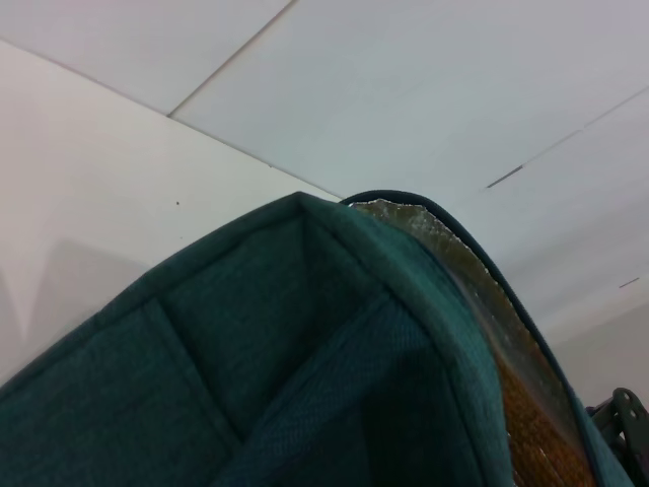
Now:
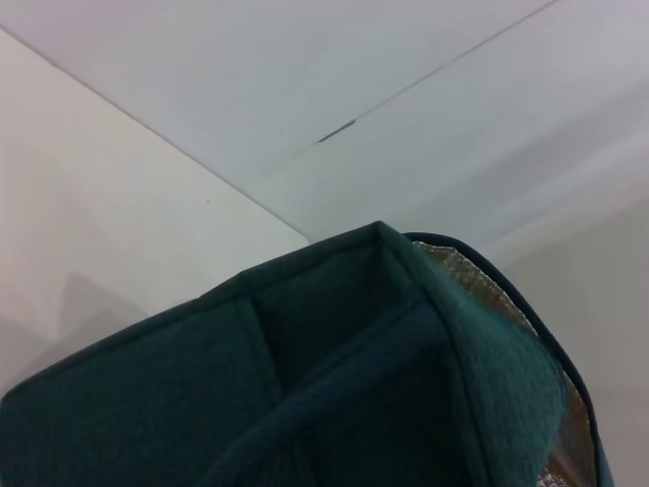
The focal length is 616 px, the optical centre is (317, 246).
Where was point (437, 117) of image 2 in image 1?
[609, 152]
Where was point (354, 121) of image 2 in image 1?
[521, 167]
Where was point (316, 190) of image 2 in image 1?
[488, 225]
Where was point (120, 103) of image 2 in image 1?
[316, 183]
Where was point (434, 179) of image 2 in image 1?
[613, 203]
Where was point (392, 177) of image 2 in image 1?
[566, 206]
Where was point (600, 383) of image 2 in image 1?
out of view
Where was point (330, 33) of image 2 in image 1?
[491, 106]
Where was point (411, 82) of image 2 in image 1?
[576, 129]
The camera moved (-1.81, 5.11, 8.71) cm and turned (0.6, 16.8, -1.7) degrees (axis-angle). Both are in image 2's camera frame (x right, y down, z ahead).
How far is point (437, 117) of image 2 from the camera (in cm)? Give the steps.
Same point in image 1: (609, 152)
Lens distortion: small
Without the rotation = (609, 152) rotated by (-0.6, -16.8, 1.7) degrees = (412, 172)
Shift in y = 172 − 117 = 55 px
Pixels from centre = 172 − 246 = -74 px
Depth = (focal length × move down − pixels from centre × move ahead) / shift = (616 × 5.11 − (-74) × 8.71) / 55 = (3147.76 − (-644.54)) / 55 = 3792.3 / 55 = 69.0 cm
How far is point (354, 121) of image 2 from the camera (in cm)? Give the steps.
Same point in image 1: (521, 167)
Lens distortion: small
Without the rotation = (521, 167) rotated by (-0.6, -16.8, 1.7) degrees = (335, 181)
Shift in y = 181 − 121 = 60 px
Pixels from centre = 181 − 246 = -65 px
Depth = (focal length × move down − pixels from centre × move ahead) / shift = (616 × 5.11 − (-65) × 8.71) / 60 = (3147.76 − (-566.15)) / 60 = 3713.91 / 60 = 61.9 cm
